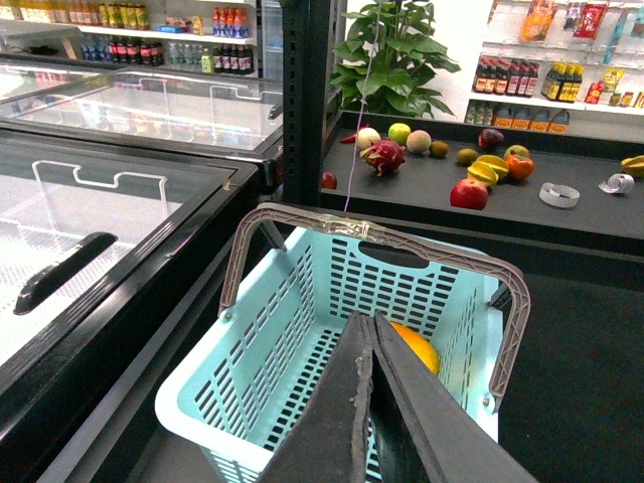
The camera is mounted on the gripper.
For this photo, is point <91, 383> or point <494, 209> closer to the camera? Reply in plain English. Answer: Comparing point <91, 383> with point <494, 209>, the nearer to the camera is point <91, 383>.
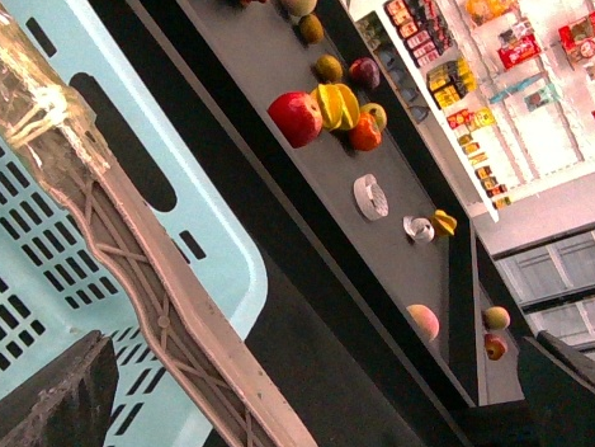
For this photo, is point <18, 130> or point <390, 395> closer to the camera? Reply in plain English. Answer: Comparing point <18, 130> with point <390, 395>, the nearer to the camera is point <18, 130>.
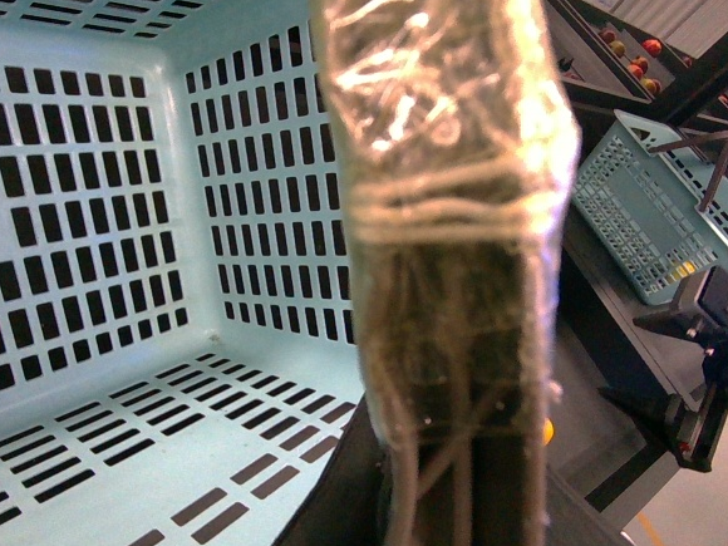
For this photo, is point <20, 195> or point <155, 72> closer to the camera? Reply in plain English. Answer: Comparing point <20, 195> with point <155, 72>, the nearer to the camera is point <20, 195>.
